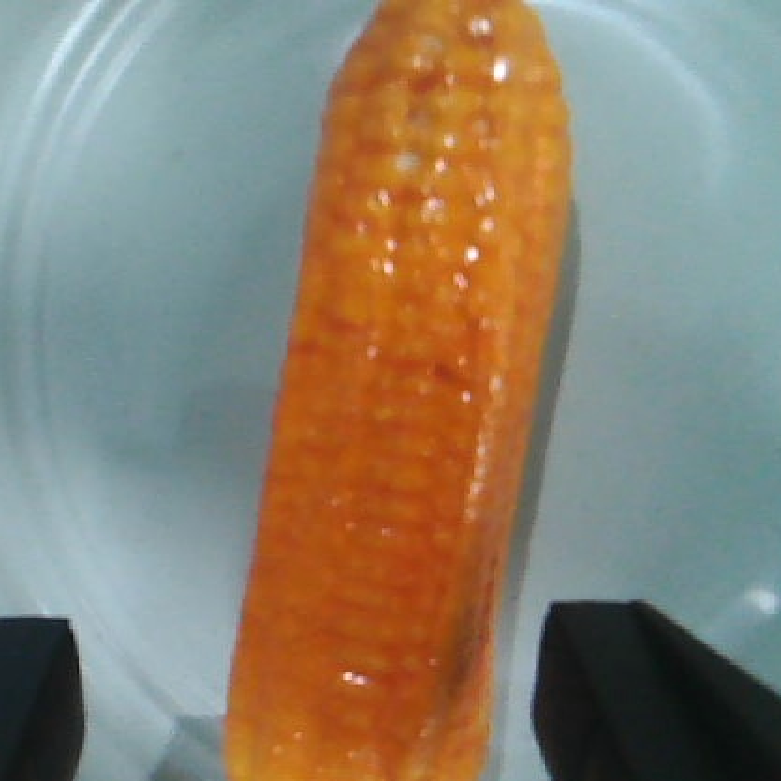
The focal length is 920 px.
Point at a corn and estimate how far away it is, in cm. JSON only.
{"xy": [360, 682], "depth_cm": 12.6}
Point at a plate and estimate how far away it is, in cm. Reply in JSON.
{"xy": [107, 158], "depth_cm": 16.9}
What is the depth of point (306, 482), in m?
0.128
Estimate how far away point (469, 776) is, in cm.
13.4
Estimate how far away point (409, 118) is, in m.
0.119
